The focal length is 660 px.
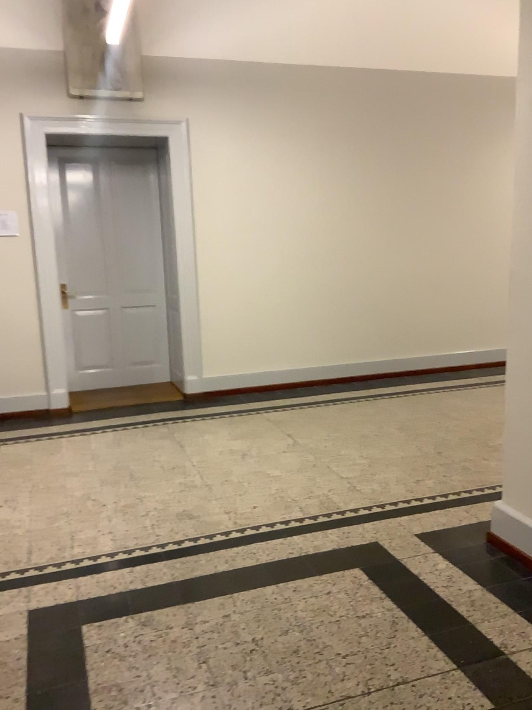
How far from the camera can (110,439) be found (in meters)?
4.91

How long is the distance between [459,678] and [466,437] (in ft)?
8.95

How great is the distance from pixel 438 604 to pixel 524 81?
219cm

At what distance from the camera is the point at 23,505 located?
3.80m

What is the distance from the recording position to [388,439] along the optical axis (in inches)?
187

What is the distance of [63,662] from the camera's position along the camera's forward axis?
7.73 ft

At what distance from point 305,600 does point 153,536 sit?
98 cm

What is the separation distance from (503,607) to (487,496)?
1197 millimetres

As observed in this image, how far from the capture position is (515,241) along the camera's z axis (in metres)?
2.88

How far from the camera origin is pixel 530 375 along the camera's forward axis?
2886mm

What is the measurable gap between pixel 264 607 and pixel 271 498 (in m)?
1.12

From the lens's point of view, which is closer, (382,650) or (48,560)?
(382,650)

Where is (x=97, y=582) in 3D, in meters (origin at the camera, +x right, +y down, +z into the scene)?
(-0.74, 1.00, 2.92)

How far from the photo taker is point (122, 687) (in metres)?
2.21

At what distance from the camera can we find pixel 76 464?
14.5ft

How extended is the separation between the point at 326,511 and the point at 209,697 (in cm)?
153

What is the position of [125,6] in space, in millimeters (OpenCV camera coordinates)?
(-839, -2083, 3942)

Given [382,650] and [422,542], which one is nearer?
[382,650]

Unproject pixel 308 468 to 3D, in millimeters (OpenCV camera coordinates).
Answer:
(272, 724, 4239)

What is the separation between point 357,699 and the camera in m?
2.14
